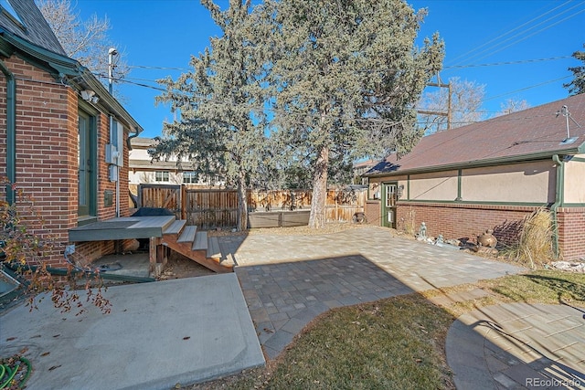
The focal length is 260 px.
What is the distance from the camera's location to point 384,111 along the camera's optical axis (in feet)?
32.3

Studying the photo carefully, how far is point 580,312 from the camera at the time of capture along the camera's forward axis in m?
3.51

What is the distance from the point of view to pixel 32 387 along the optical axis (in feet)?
6.25

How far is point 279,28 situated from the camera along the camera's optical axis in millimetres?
9617

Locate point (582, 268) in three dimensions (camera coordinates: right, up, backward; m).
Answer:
(6.20, -1.58, -5.52)

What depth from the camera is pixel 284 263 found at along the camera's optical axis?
18.5 feet

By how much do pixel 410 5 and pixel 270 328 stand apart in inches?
423

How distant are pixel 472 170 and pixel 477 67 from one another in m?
4.87

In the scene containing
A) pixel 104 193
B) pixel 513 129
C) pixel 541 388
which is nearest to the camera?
pixel 541 388

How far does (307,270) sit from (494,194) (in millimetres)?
6282

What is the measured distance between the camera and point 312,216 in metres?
11.1

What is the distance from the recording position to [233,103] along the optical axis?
9344 mm

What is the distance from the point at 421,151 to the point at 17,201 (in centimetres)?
1295

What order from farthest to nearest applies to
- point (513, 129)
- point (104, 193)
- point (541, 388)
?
point (513, 129) → point (104, 193) → point (541, 388)

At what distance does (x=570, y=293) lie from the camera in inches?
163

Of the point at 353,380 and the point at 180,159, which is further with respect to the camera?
the point at 180,159

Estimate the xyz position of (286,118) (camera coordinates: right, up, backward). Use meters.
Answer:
(-0.21, 2.67, -8.98)

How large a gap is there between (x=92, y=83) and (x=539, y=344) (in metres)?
6.89

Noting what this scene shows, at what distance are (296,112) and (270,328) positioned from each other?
7.40 m

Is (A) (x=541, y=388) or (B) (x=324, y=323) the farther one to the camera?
(B) (x=324, y=323)

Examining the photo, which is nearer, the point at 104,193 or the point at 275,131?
the point at 104,193

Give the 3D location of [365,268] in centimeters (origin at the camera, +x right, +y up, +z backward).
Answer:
(149, -152, -530)

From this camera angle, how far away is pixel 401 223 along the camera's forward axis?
10.8m
